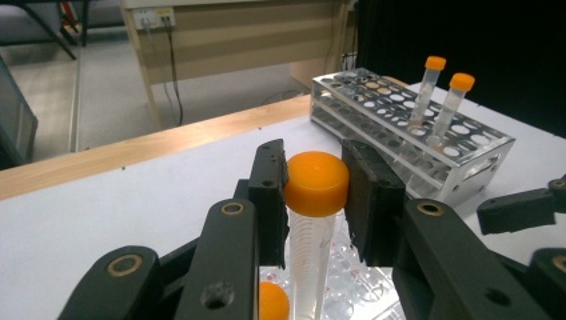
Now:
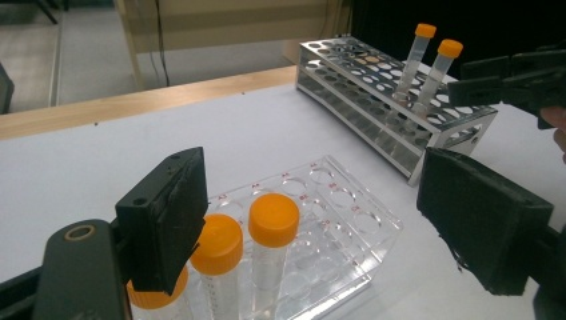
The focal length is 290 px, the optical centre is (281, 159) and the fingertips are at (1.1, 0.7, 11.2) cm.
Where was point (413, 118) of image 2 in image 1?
[429, 151]
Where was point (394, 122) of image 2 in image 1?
[409, 152]
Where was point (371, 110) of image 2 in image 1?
[386, 141]
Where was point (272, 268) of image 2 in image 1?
out of view
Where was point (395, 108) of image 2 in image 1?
[410, 141]
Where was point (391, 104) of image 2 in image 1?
[406, 137]
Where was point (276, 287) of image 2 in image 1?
out of view
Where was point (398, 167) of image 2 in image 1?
[416, 197]
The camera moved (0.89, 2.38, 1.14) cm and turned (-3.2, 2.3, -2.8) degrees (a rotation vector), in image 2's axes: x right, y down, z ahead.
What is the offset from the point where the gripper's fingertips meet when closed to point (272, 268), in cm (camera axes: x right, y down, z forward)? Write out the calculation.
Same point in image 1: out of view, so can't triangulate
Estimated depth ~ 12.9 cm
Right of the camera = (x - centre x) * depth / focal length = (272 - 281) * 12.9 / 290 = -0.4 cm
Down from the camera = (y - centre y) * depth / focal length = (268 - 159) * 12.9 / 290 = 4.8 cm
Offset = (right, down, depth) - fingertips = (-0.4, 4.8, 12.9) - (1.1, 0.7, 11.2) = (-1.5, 4.1, 1.7) cm
Would closing now pinch that exact spot? no
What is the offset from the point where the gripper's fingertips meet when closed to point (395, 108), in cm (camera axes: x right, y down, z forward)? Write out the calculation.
Same point in image 1: (410, 141)
Lens distortion: small
Corrected for the turn = (410, 141) rotated by (3.2, -2.3, 2.8) degrees = (398, 131)
Disparity in y = 131 - 108 = 23 px
Pixels from centre = 131 - 159 = -28 px
Depth = (focal length * move down - pixels from centre * move ahead) / disparity = (290 * 2.38 - (-28) * 1.14) / 23 = (690.2 - (-31.92)) / 23 = 722.12 / 23 = 31.4 cm
Right of the camera = (x - centre x) * depth / focal length = (395 - 281) * 31.4 / 290 = 12.3 cm
Down from the camera = (y - centre y) * depth / focal length = (108 - 159) * 31.4 / 290 = -5.5 cm
Offset = (right, down, depth) - fingertips = (12.3, -5.5, 31.4) - (1.1, 0.7, 11.2) = (11.2, -6.2, 20.2) cm
Would closing now pinch that exact spot? no
